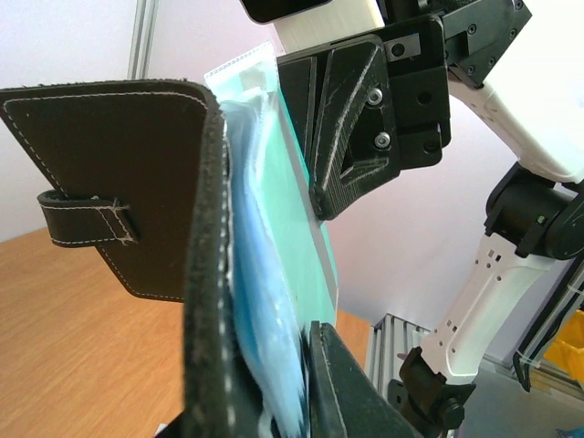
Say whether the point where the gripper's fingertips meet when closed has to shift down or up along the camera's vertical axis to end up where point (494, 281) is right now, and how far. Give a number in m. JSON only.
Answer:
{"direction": "down", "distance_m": 0.041}

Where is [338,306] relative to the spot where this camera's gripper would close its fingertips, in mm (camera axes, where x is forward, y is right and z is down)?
(753, 116, 179)

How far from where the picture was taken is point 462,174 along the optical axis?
0.696 m

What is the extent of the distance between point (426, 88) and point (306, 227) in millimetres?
102

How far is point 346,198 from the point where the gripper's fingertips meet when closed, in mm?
62

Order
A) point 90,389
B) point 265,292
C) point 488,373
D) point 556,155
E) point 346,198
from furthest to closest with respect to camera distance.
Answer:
point 488,373 → point 90,389 → point 556,155 → point 346,198 → point 265,292

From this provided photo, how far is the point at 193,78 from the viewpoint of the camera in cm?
78.5

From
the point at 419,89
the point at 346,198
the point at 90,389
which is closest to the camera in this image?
the point at 346,198

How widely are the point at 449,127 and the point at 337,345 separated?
0.465 feet

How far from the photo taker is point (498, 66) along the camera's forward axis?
26.2 centimetres

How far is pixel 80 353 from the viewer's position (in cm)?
49.7

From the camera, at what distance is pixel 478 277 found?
1.383 feet

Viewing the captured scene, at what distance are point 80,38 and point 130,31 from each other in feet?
0.432

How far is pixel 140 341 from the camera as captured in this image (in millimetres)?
548

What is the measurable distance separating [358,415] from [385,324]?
0.786 metres

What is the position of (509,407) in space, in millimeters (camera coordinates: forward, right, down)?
(664, 414, 359)

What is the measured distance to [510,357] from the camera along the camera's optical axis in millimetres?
771

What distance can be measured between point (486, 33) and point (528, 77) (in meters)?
0.079

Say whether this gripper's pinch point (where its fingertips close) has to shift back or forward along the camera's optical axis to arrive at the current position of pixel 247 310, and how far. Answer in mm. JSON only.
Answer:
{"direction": "back", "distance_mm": 26}

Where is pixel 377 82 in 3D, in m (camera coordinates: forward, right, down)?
(0.149, 0.037, -0.056)

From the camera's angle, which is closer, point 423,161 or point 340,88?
point 340,88

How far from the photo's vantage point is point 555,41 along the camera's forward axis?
57.7 centimetres

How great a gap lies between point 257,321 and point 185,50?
2.713 feet

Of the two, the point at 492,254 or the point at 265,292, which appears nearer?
the point at 265,292

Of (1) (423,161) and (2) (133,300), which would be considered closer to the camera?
(1) (423,161)

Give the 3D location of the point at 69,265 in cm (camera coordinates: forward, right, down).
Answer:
(65.4, -40.5, 9.0)

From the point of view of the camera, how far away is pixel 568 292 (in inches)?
26.63
